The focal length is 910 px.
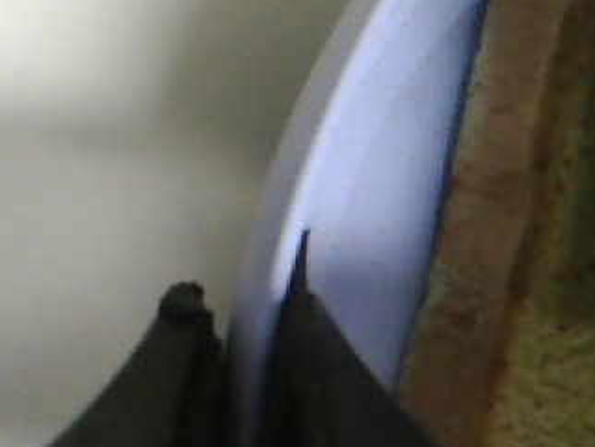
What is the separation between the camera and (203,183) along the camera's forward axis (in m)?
0.18

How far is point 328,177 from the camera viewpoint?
142mm

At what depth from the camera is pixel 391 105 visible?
0.15m

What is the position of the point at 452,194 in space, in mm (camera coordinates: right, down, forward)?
(26, -5, 156)

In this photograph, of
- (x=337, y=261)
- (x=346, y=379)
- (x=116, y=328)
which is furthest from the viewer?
(x=116, y=328)

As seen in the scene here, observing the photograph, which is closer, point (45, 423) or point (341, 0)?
point (45, 423)

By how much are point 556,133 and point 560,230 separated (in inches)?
0.61

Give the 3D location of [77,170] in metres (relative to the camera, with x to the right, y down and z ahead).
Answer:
(-0.039, -0.009, 0.158)

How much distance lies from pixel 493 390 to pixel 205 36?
0.278 feet

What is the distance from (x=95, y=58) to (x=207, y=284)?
1.97 inches

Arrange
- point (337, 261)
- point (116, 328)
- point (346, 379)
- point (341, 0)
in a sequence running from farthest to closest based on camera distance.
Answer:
point (341, 0) > point (116, 328) > point (337, 261) > point (346, 379)

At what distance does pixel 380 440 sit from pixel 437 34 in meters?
0.09

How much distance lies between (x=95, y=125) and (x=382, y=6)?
0.07 meters

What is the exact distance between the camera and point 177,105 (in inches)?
6.78

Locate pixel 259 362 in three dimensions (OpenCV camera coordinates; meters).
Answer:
(-0.005, 0.017, 0.112)

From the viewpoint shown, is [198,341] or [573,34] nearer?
[198,341]

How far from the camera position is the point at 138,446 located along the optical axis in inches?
3.23

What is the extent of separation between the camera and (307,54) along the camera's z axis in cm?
19.6

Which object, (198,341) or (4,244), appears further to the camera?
(4,244)

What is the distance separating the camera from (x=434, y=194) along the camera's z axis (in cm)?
15.9

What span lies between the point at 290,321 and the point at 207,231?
2.87 inches

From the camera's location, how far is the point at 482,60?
0.16m

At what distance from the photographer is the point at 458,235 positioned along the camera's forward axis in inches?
5.98
